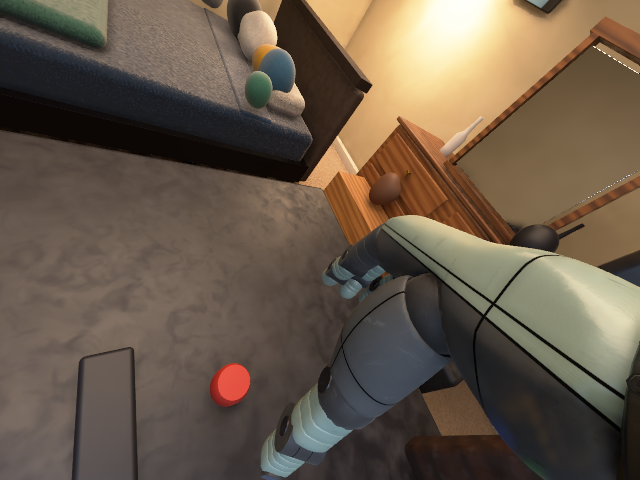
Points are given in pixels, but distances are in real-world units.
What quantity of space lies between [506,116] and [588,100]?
0.268 metres

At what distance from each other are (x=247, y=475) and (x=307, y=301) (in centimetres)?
26.7

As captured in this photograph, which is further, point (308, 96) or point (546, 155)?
point (308, 96)

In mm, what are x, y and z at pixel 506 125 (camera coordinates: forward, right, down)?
(1173, 871, -534)

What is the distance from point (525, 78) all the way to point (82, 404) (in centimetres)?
240.7

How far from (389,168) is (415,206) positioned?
0.320 m

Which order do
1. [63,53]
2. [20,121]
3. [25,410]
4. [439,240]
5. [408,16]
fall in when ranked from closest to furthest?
1. [439,240]
2. [25,410]
3. [63,53]
4. [20,121]
5. [408,16]

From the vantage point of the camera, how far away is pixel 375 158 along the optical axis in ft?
5.669

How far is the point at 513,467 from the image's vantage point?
304mm

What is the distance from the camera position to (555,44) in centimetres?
151.3

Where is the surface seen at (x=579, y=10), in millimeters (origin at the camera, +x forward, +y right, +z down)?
(1436, 1483, -1311)

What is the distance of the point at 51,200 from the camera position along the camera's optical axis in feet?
1.195

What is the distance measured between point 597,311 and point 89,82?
1610 mm

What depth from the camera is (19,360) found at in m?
0.264

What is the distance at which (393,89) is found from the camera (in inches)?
93.84

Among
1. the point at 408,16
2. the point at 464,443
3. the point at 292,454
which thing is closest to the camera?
the point at 292,454

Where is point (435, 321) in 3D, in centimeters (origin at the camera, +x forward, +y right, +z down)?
(8.0, 3.7, 2.6)

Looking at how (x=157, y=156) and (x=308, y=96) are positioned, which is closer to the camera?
(x=157, y=156)

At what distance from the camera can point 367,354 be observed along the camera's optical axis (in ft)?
0.299

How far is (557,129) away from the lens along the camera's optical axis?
103.9 centimetres

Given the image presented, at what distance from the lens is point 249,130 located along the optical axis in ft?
5.020

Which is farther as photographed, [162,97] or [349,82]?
[349,82]

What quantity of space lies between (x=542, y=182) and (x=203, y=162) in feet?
5.746
